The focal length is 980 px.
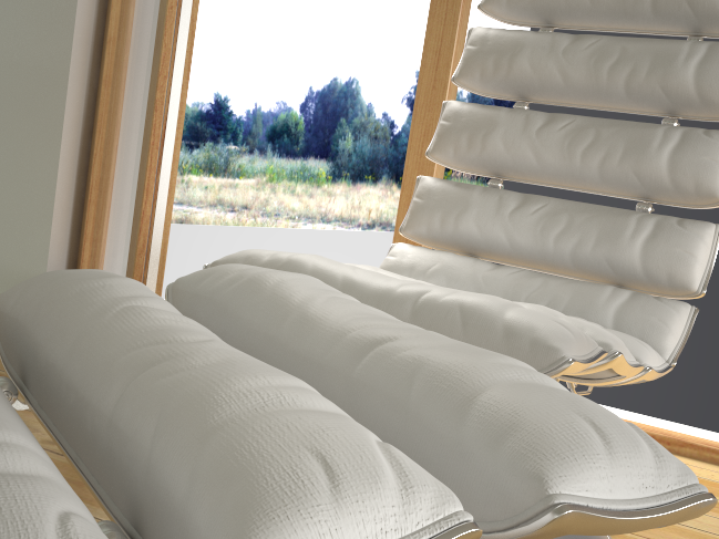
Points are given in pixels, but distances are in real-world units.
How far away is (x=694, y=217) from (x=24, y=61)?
1767mm

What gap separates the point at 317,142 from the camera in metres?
22.6

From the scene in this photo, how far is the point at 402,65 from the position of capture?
24515 mm

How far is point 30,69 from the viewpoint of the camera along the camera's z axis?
264 centimetres

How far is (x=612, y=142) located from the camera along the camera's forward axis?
65.8 inches

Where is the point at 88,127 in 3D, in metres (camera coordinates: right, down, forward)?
(-0.75, -0.39, 2.70)

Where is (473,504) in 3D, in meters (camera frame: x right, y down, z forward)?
(0.06, 0.13, 0.54)

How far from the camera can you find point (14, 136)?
2.67 m

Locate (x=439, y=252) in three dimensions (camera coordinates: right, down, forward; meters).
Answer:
(0.14, -0.03, 1.75)

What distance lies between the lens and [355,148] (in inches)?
932

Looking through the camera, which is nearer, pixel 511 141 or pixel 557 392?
pixel 557 392

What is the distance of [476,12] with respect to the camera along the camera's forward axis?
2.29 meters

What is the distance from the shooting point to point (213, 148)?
65.8ft

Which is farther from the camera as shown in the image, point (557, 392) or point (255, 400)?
point (557, 392)

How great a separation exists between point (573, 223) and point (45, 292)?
107 centimetres

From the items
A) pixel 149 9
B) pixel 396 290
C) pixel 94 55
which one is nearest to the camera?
pixel 396 290

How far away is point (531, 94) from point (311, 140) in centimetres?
2076

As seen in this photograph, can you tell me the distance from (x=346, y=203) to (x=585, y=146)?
72.8 feet

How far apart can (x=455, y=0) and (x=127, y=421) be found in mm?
1904

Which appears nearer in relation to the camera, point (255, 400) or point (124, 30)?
point (255, 400)

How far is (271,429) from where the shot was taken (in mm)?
489

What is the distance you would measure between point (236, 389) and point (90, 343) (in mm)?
182

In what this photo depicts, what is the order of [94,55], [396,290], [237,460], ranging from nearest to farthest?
[237,460] < [396,290] < [94,55]
